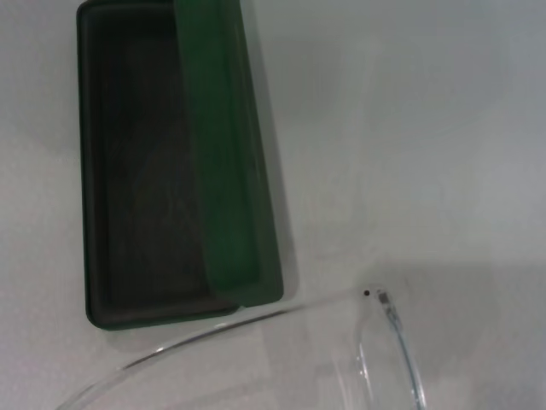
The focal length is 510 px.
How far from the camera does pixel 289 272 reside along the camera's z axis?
0.822 ft

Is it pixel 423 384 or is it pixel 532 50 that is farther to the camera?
pixel 532 50

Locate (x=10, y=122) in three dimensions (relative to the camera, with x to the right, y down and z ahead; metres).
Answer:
(-0.131, -0.041, 0.255)

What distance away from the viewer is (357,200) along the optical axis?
0.876ft

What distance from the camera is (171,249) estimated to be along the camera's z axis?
242 mm

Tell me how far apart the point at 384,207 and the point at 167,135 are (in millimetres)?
117

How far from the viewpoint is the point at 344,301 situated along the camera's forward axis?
250 mm

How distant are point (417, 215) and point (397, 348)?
6.9cm

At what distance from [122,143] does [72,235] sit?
0.049 meters

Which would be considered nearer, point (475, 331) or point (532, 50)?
point (475, 331)

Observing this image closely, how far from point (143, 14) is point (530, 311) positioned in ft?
0.815

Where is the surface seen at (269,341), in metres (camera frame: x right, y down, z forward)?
(-0.004, 0.062, 0.239)

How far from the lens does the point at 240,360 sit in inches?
9.25

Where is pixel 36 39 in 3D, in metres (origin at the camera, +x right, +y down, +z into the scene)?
(-0.126, -0.087, 0.272)

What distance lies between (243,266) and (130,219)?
0.301ft

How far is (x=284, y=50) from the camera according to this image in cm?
29.0

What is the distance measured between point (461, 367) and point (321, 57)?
0.178 meters

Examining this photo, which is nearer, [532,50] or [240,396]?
[240,396]

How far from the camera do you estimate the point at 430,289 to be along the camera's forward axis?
0.258 meters

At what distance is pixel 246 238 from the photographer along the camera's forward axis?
0.576 feet

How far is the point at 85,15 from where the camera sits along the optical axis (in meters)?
0.264
